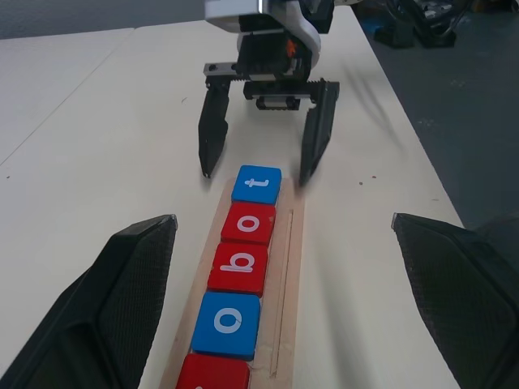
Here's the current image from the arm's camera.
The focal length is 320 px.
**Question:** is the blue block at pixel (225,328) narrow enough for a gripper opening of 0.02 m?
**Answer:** no

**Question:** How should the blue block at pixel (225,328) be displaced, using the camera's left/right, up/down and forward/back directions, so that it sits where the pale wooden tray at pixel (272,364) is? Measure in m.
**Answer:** 0.023 to the right, then 0.013 down, then 0.009 back

